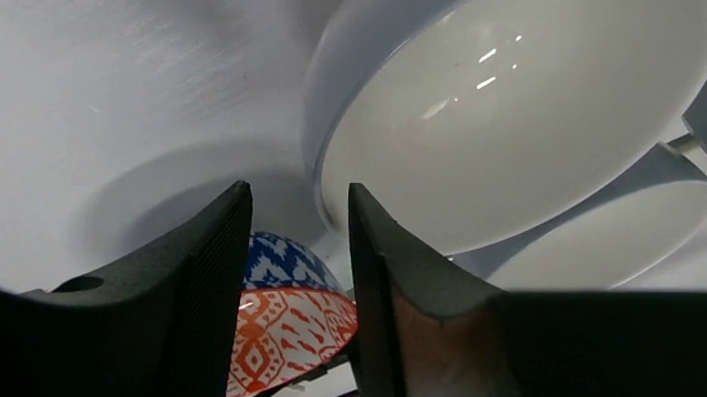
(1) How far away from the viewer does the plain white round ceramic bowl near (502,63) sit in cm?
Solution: 18.2
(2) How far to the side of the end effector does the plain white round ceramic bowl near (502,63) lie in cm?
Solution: right by 7.2
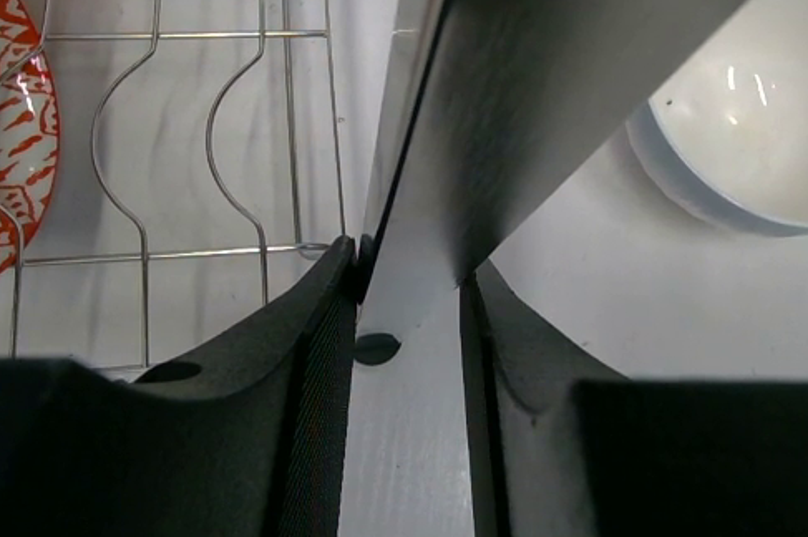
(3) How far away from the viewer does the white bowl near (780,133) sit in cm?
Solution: 30.1
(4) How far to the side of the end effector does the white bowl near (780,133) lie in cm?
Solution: right by 16.5
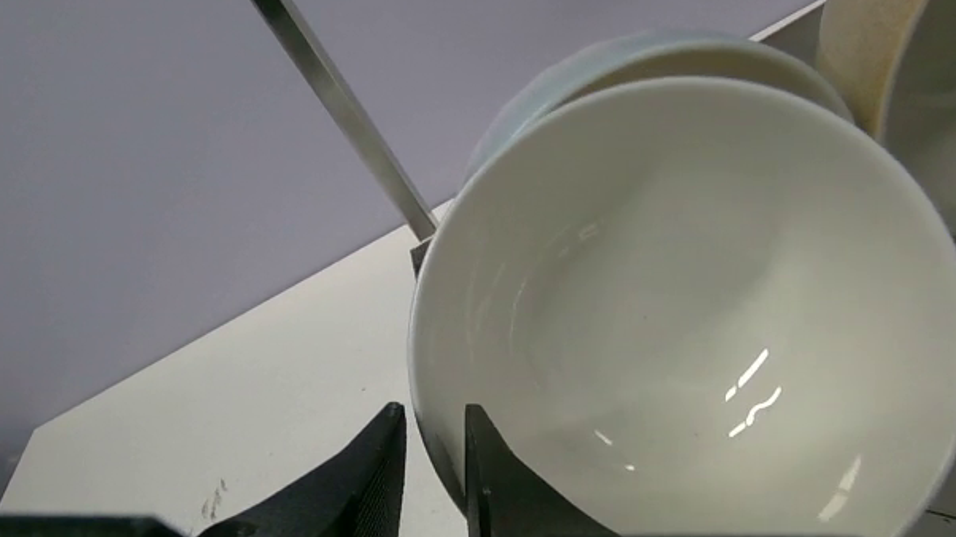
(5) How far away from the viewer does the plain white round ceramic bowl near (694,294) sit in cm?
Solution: 17.6
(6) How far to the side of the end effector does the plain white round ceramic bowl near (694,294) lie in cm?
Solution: right by 7.3
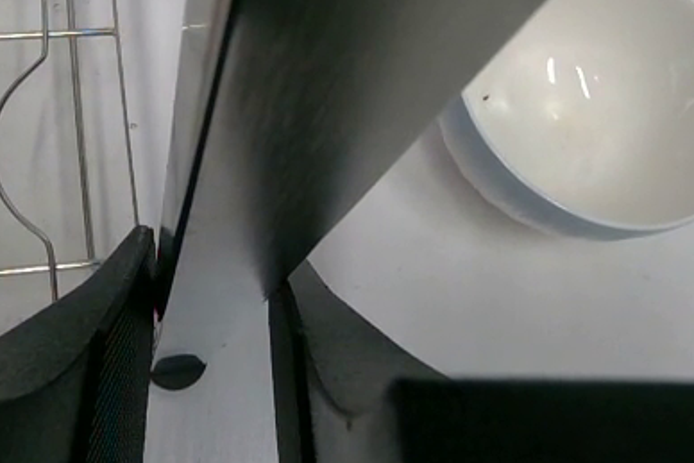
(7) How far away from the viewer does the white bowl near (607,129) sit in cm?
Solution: 30.3
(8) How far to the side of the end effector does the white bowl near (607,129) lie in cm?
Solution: right by 16.2
